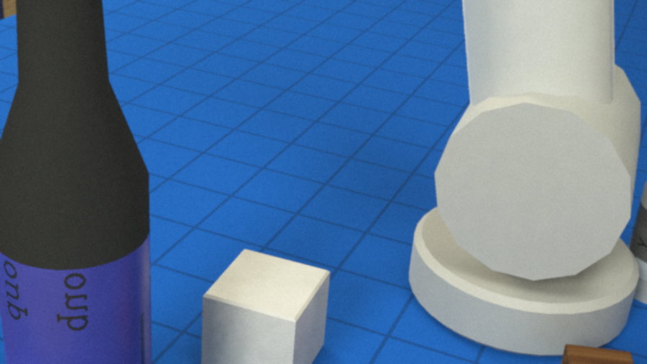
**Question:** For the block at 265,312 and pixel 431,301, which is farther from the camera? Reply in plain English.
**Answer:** It's pixel 431,301.

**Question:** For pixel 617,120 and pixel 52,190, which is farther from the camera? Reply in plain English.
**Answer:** It's pixel 617,120.

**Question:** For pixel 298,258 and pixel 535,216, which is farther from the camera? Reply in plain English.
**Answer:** It's pixel 298,258.

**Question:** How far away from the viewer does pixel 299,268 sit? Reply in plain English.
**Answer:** The camera is 47.6 cm from pixel 299,268.

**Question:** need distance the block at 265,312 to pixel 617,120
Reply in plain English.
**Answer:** Roughly 20.3 cm.

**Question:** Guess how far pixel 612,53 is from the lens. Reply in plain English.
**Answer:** About 48.1 cm.

